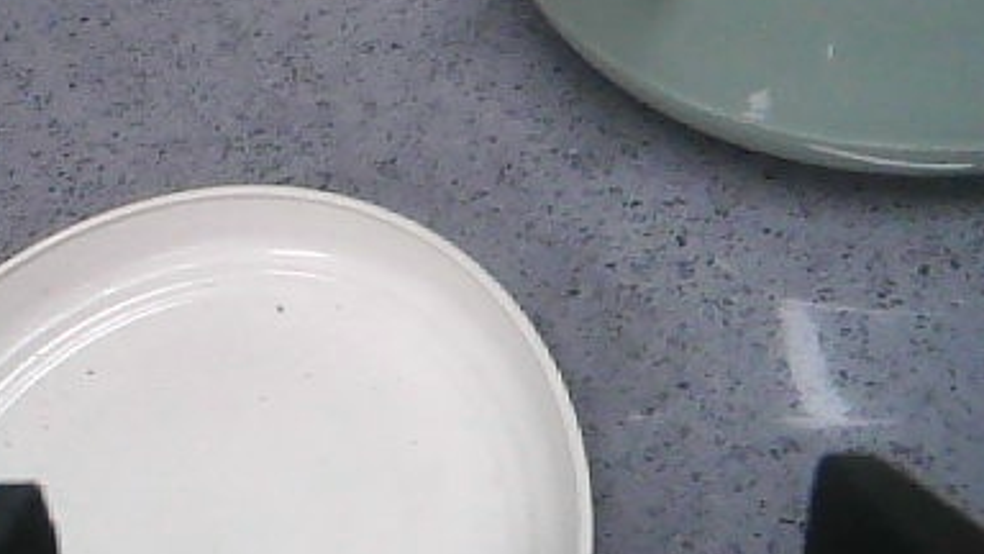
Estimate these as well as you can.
How much approach distance remains between the fingertips and the bare white plate?
20.8 cm.
Figure out whether the bare white plate lies left or right of the hand.
Left.
